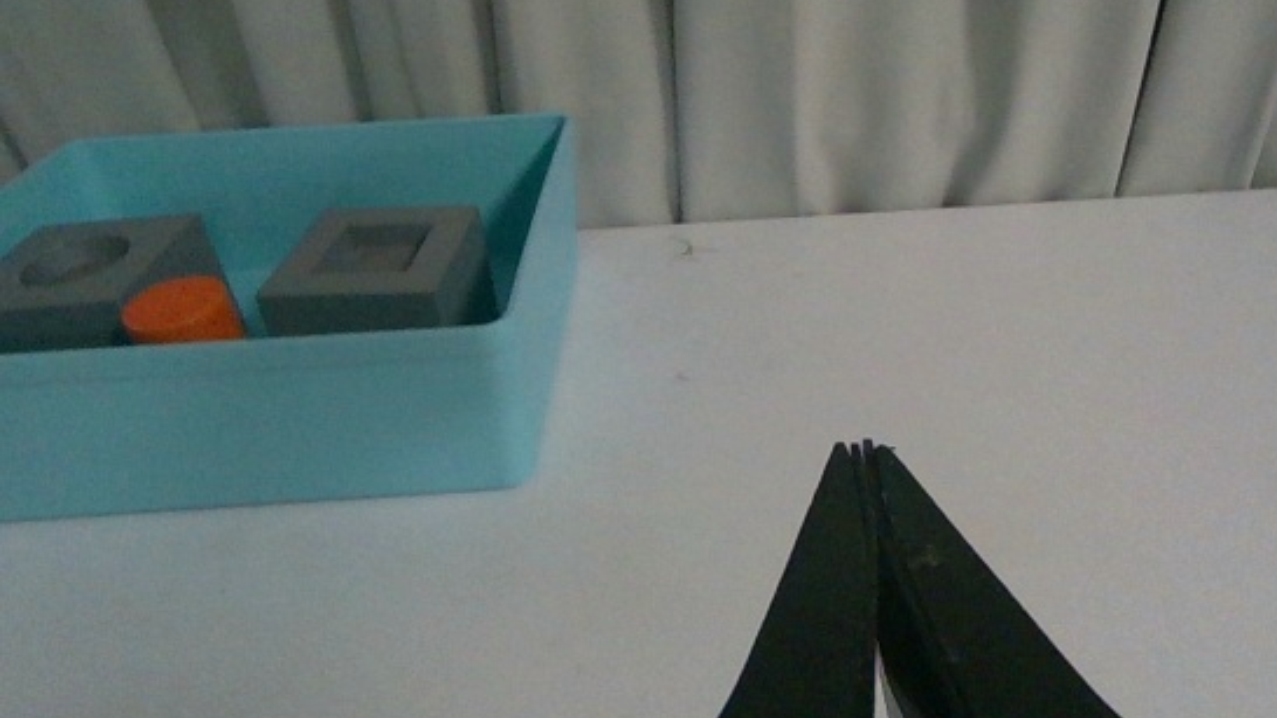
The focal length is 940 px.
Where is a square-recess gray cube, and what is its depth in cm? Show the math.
Position in the image: (370, 267)
Endpoints: (273, 274), (488, 262)
Apparent size = sqrt((488 - 273)^2 + (274 - 262)^2) = 215 px
Real size ≈ 11.1 cm
Distance = focal length * real size / apparent size = 940 * 11.1 / 215 = 48.5 cm
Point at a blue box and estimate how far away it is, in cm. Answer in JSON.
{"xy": [433, 433], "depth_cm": 42.9}
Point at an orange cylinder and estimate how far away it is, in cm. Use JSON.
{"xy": [190, 309], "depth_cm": 44.9}
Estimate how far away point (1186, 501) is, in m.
0.45
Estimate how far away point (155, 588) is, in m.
0.41
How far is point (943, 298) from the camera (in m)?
0.59
